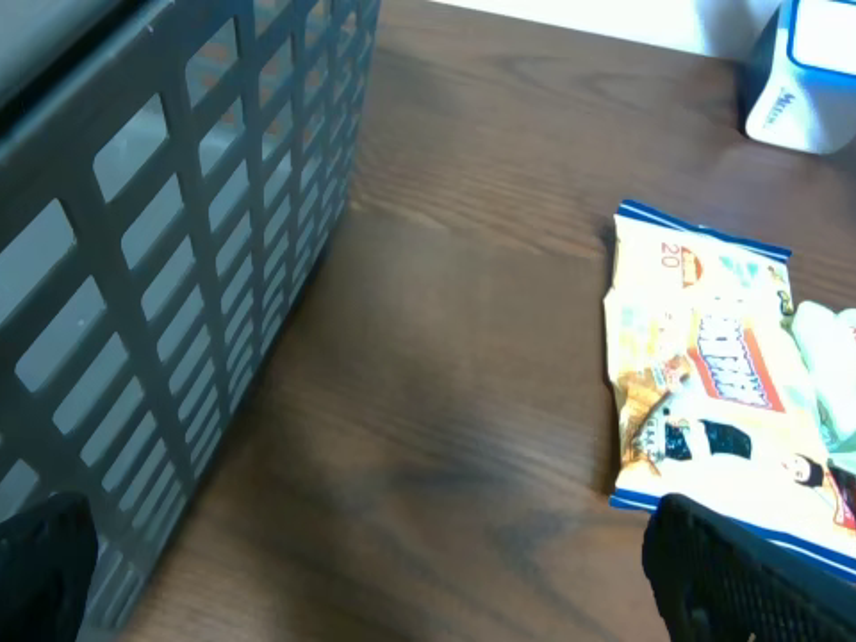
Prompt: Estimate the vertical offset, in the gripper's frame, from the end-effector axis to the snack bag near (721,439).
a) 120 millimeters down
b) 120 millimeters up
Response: a

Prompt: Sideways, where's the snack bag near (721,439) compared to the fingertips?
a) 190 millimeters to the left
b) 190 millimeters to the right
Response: b

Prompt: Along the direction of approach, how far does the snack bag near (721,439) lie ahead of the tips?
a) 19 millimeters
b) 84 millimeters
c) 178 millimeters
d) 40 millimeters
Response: c

